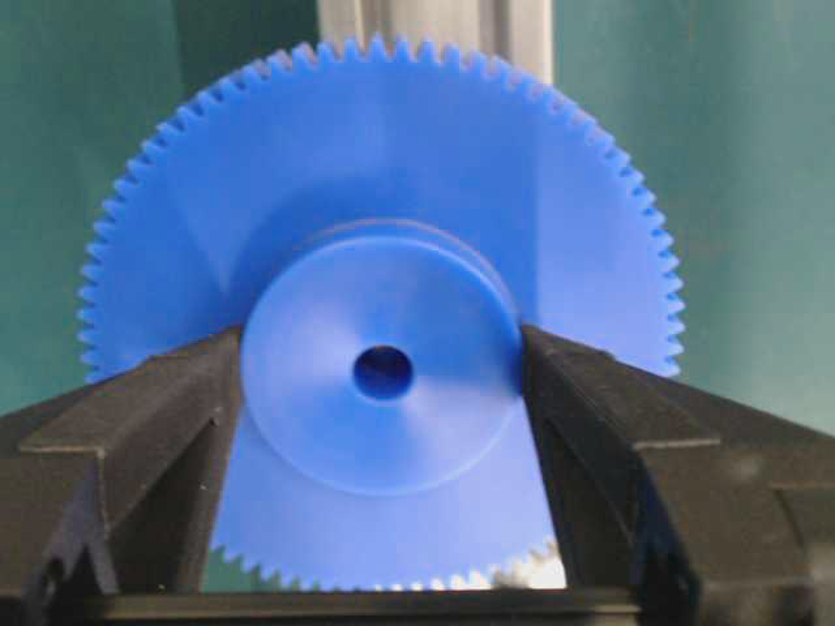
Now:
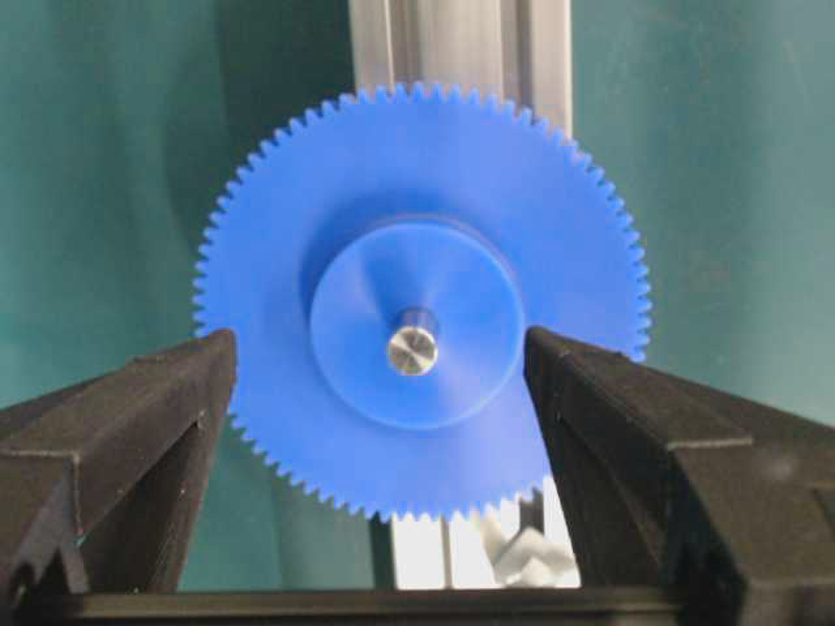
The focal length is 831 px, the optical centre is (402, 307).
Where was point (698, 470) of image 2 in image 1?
on the gripper
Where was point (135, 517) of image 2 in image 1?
on the gripper
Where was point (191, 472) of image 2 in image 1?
on the gripper
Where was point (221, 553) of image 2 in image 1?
hidden
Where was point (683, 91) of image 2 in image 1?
[666, 51]
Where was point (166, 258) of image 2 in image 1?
hidden
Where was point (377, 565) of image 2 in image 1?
hidden
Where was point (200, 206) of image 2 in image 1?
hidden
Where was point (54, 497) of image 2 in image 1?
on the gripper
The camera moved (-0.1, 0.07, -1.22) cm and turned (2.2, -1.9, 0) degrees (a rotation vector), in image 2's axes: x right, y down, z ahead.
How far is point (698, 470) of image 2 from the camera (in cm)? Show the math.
Match in image 1: it moves with the camera, so can't triangulate
Depth by eye ≈ 9.1 cm
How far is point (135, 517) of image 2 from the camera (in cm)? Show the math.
Match in image 1: it moves with the camera, so can't triangulate
Depth by eye ≈ 13.2 cm
